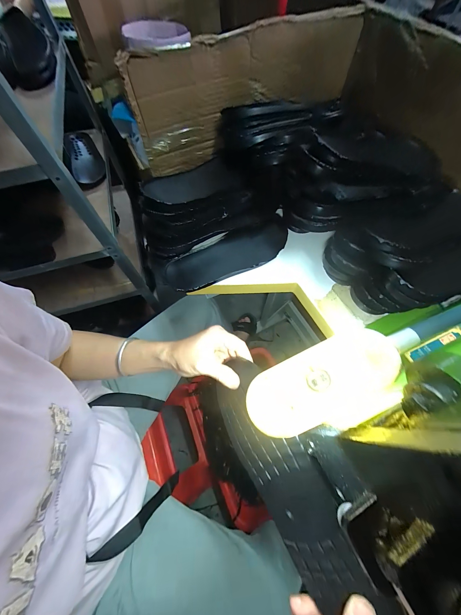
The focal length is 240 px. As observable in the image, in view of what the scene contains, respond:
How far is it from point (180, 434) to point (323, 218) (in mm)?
955

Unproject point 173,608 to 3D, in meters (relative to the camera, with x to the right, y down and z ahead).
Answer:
(-0.092, 0.481, 0.377)

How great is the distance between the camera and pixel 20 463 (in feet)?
0.67

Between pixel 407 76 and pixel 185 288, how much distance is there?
0.58 meters

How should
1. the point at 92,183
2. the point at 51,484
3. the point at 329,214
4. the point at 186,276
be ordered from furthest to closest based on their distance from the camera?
the point at 92,183 → the point at 186,276 → the point at 329,214 → the point at 51,484

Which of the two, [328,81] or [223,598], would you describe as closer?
[223,598]

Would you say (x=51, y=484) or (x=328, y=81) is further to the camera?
(x=328, y=81)

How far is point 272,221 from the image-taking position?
1.715 ft

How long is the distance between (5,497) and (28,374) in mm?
98

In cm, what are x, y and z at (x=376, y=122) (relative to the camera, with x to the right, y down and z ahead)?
(32.1, -40.8, 51.9)

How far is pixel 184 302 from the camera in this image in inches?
24.54

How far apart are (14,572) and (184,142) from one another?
65.6 centimetres

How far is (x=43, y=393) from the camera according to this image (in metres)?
0.24

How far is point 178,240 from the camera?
46.2 cm

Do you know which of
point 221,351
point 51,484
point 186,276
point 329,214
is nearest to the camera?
point 51,484

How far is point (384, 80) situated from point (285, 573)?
0.99 meters

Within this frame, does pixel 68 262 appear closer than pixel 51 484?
No

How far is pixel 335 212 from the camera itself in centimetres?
38.9

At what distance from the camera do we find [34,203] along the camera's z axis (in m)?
0.64

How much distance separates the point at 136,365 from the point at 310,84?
713 millimetres

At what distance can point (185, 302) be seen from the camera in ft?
2.04

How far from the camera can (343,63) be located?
524 mm

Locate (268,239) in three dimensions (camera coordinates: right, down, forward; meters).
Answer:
(0.081, -0.145, 0.503)
